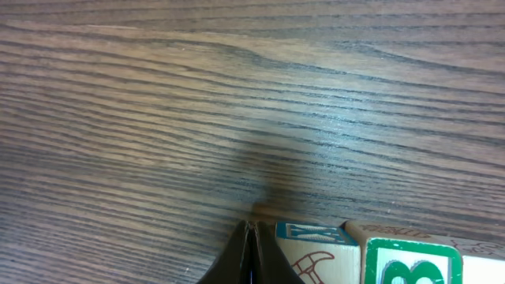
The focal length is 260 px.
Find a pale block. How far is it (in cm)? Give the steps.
Location: (405, 257)
Edge pixels: (361, 252), (458, 252)
Apparent span = 458 - 361 = 97 px
True span: about 3.0 cm
Distance = focal length * true span / apparent span = 260 * 3.0 / 97 = 8.0 cm
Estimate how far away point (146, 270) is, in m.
0.123
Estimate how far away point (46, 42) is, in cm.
14.4
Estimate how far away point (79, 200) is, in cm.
13.1
